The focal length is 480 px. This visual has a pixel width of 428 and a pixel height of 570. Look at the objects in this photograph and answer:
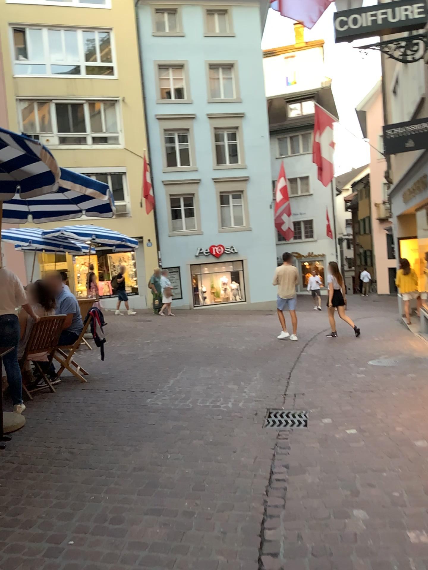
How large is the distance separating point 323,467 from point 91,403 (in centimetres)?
254

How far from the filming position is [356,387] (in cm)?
483

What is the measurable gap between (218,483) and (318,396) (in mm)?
2021

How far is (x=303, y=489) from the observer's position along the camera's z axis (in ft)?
9.16

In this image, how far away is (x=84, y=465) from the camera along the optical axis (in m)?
3.24

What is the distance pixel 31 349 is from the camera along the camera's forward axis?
490cm

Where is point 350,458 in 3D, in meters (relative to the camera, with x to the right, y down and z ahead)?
(0.91, 1.20, 3.17)

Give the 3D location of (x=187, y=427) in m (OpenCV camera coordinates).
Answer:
(-0.21, 1.24, 3.96)

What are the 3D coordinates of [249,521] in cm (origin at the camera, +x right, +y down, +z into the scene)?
(19, 128, 251)

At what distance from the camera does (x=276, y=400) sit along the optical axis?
15.3 ft

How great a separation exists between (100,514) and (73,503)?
0.22m

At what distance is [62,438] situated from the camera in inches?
148

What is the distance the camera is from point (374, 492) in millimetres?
2691

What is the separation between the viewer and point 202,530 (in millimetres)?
2447

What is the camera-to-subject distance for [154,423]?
13.4 ft
